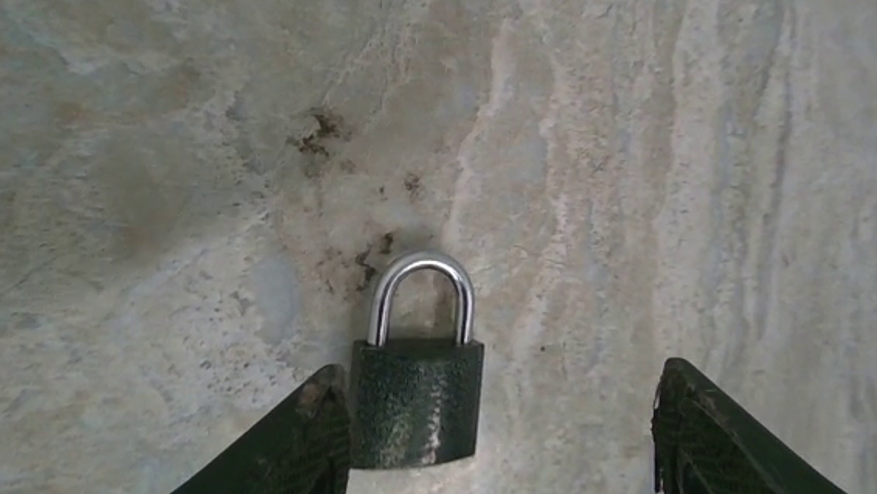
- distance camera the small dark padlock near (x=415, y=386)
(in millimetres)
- 142 millimetres
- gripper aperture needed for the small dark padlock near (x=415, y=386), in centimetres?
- 3.1 centimetres
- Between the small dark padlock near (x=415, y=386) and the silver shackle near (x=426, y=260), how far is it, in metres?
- 0.030 metres
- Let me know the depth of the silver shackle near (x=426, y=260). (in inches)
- 5.9 inches
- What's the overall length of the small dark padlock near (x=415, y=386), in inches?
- 2.0 inches
